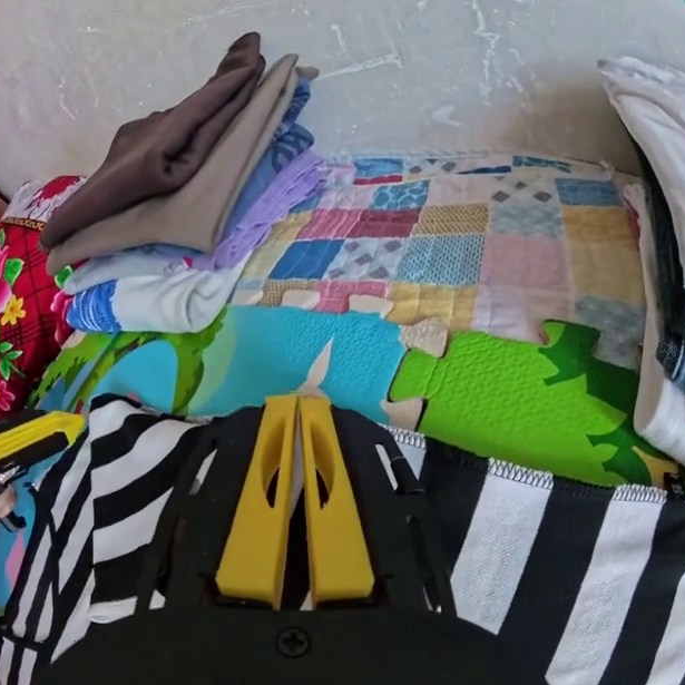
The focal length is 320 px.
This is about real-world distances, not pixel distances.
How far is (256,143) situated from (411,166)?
0.916 feet

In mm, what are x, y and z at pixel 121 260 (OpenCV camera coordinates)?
(-310, -134, 382)

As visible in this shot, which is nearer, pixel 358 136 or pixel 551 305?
pixel 551 305

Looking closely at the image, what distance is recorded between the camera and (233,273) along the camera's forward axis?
41.9 centimetres

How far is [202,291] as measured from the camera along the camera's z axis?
368mm

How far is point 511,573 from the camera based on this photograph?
0.136 metres

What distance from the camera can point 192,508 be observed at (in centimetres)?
6.3

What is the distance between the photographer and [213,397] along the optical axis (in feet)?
1.013

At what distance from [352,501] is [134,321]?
17.16 inches

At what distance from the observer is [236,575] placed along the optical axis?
0.051m

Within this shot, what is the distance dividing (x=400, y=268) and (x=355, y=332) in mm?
101

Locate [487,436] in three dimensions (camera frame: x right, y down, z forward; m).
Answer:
(0.103, 0.060, 0.203)

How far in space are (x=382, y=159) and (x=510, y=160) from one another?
8.40 inches

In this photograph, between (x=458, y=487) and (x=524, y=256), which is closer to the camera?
(x=458, y=487)

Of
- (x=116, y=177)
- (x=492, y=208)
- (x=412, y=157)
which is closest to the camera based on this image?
(x=116, y=177)

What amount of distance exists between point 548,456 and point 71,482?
1.688 feet

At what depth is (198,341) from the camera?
0.377m

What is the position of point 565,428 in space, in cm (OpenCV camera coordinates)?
(15.9, 5.1, 18.7)

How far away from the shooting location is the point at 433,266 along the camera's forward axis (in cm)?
33.7

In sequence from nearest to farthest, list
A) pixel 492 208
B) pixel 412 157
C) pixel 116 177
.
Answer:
pixel 116 177 → pixel 492 208 → pixel 412 157

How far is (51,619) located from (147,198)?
524 mm

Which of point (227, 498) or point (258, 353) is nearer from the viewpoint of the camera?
point (227, 498)

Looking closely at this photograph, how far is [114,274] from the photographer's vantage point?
0.394 m
